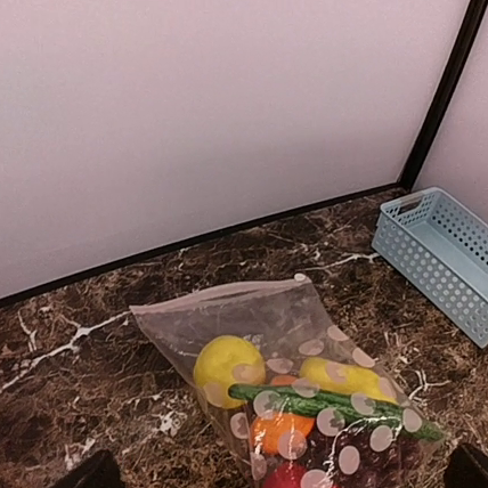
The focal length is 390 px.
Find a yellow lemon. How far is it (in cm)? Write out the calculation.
Pixel: (229, 362)
Edges: (205, 393), (254, 345)
Span in pixels = √((254 - 205)² + (393 - 345)²) = 69 px
Actual span ≈ 7.2 cm
Depth = focal length × actual span / span in pixels = 390 × 7.2 / 69 = 40.7 cm
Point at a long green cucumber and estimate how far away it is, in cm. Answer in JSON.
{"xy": [307, 407], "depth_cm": 32.8}
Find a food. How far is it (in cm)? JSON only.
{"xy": [333, 376], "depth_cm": 37.6}
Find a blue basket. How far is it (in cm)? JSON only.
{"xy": [408, 242], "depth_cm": 60.7}
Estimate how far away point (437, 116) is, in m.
0.805
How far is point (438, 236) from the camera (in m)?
0.755
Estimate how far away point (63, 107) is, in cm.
36.7
